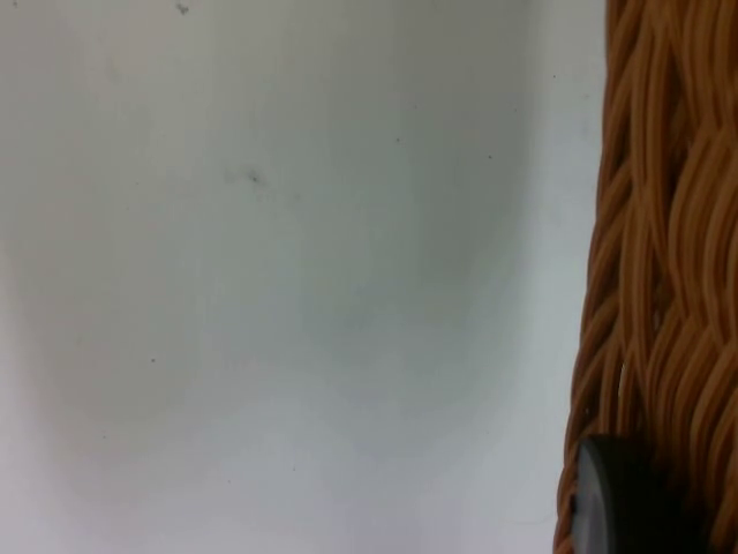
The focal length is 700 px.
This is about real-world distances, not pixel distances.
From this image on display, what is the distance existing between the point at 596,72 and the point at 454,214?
9.6 cm

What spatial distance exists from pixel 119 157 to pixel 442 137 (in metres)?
0.127

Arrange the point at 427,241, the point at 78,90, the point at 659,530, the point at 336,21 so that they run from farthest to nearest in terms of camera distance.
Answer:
1. the point at 427,241
2. the point at 336,21
3. the point at 78,90
4. the point at 659,530

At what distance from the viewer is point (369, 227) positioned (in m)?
0.282

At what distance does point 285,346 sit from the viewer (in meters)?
0.277

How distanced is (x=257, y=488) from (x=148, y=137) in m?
0.142

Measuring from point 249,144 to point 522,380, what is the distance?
17.6 centimetres

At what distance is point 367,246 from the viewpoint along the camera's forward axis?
11.18 inches

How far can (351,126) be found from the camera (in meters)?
0.269

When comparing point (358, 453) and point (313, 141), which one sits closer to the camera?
point (313, 141)

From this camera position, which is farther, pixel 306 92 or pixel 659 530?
pixel 306 92

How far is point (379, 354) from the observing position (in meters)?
0.299

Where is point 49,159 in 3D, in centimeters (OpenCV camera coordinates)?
(-10.1, -4.0, 22.2)

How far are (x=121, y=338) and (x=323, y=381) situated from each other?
0.082m

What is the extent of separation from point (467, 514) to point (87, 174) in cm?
23.2

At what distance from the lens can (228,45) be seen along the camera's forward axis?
241 millimetres

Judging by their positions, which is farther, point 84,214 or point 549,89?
point 549,89

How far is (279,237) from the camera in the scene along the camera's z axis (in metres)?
0.265

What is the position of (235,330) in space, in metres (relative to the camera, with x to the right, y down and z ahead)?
(-0.052, 0.015, 0.265)

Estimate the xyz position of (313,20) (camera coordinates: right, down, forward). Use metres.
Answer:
(-0.021, -0.096, 0.252)

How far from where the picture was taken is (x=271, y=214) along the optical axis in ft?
0.857

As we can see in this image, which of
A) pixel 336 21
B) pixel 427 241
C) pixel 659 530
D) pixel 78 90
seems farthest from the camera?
pixel 427 241

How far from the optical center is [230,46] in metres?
0.241
